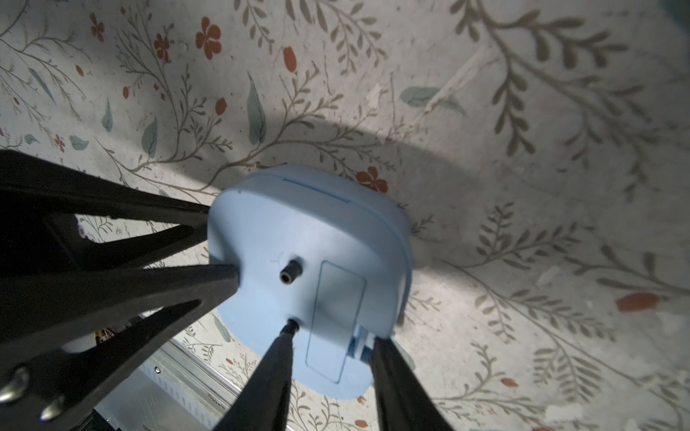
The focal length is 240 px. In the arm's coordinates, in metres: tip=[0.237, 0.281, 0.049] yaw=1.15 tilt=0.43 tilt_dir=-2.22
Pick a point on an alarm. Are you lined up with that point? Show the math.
Alarm: at (309, 231)
Where the gripper would land: (338, 344)
Offset right in the picture ~ -0.011 m
Offset up in the picture ~ 0.045 m
Picture right, in the arm's axes = (cos(yaw), sin(yaw)) = (cos(1.15), sin(1.15)) = (0.408, 0.913)
Picture up, in the arm's axes = (-sin(yaw), cos(yaw)) = (-0.913, 0.408)
Move = offset right * picture right + offset up * picture up = -0.011 * (0.408, 0.913) + 0.045 * (-0.913, 0.408) = (-0.046, 0.008) m
Target = tip + move = (0.237, 0.281) + (-0.046, 0.008) = (0.191, 0.289) m
Length of the move = sqrt((-0.046)**2 + 0.008**2) = 0.047 m
Lined up (within 0.02 m)? 0.047 >= 0.02, so no
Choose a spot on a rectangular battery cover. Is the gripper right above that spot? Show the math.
Rectangular battery cover: at (336, 317)
Where the gripper would land: (338, 344)
Offset right in the picture ~ 0.000 m
Offset up in the picture ~ 0.013 m
Picture right, in the arm's axes = (cos(yaw), sin(yaw)) = (cos(1.15), sin(1.15)) = (0.408, 0.913)
Picture up, in the arm's axes = (-sin(yaw), cos(yaw)) = (-0.913, 0.408)
Move = offset right * picture right + offset up * picture up = 0.000 * (0.408, 0.913) + 0.013 * (-0.913, 0.408) = (-0.012, 0.005) m
Target = tip + move = (0.237, 0.281) + (-0.012, 0.005) = (0.225, 0.286) m
Length of the move = sqrt((-0.012)**2 + 0.005**2) = 0.013 m
Lined up (within 0.02 m)? 0.013 < 0.02, so yes
